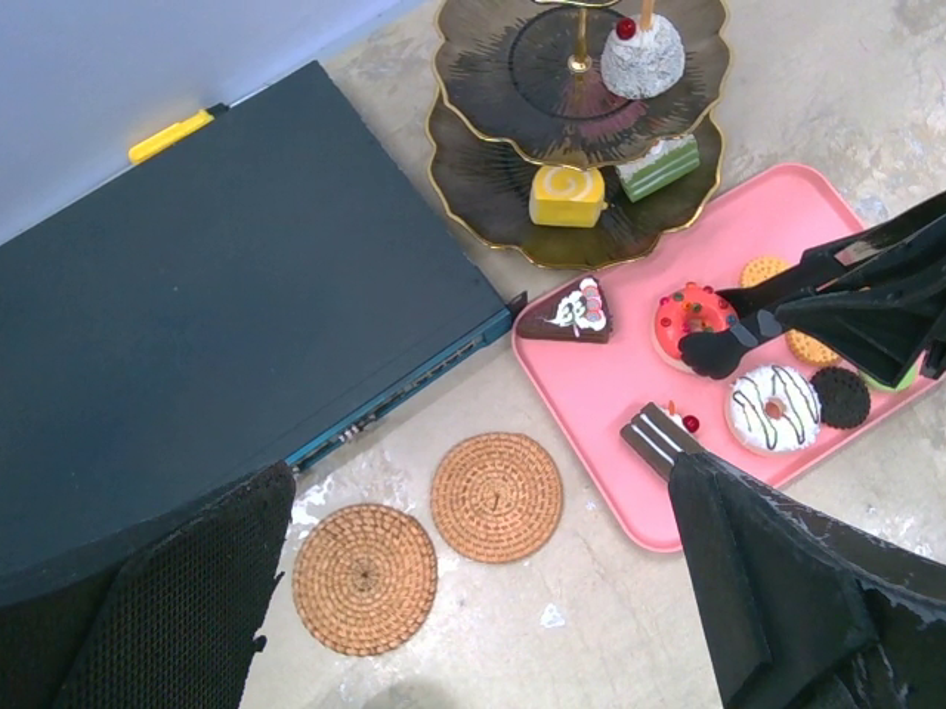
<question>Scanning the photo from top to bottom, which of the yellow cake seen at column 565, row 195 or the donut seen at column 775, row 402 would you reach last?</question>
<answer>The donut.</answer>
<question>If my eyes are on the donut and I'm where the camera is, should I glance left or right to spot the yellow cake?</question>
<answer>Left.</answer>
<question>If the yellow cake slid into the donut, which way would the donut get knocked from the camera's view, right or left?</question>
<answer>Right.</answer>
